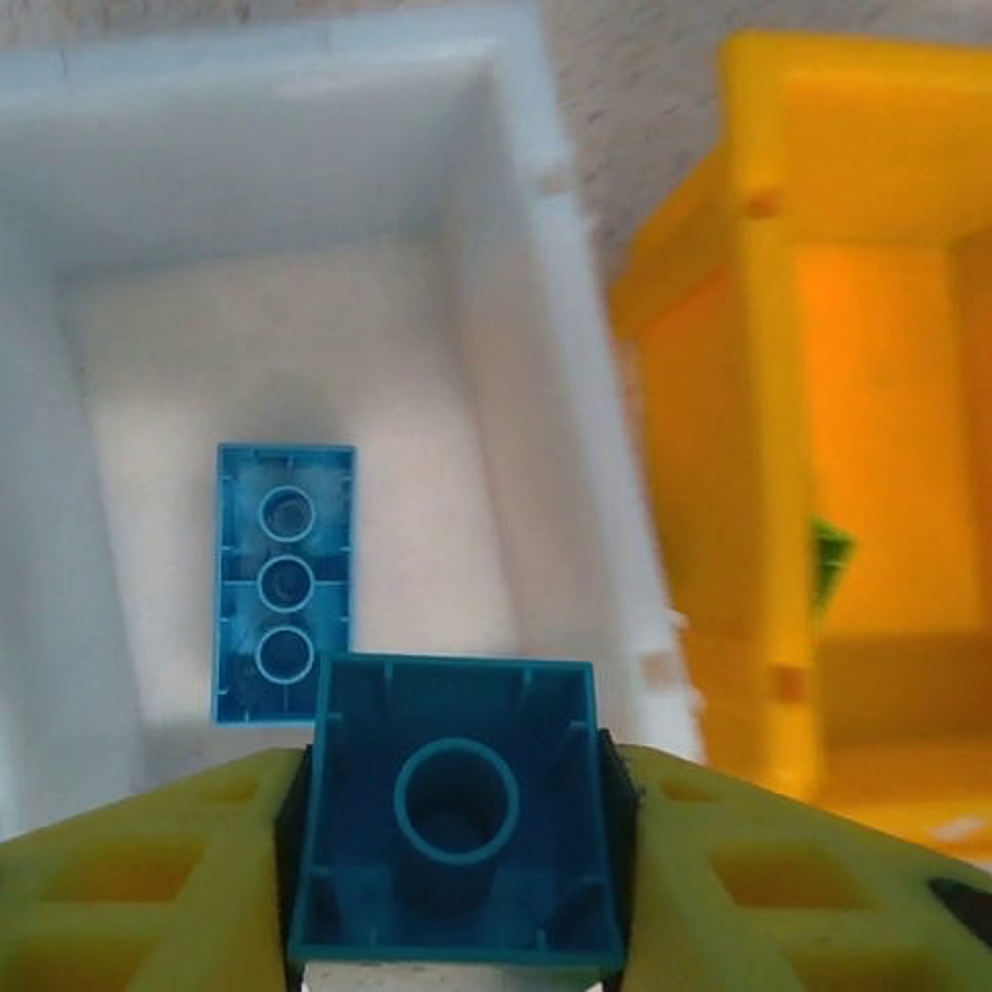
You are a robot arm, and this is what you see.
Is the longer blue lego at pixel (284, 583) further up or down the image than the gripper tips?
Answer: up
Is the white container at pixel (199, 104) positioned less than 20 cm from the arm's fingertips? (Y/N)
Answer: Y
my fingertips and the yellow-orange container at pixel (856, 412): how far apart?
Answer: 18.9 cm
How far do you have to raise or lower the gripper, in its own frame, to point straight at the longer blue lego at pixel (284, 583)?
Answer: down: 2.8 cm
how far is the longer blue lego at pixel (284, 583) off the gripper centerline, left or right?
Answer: left: 3.9 cm
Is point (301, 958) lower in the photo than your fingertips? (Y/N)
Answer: Y
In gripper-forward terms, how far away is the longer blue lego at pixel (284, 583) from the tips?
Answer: 8.5 cm
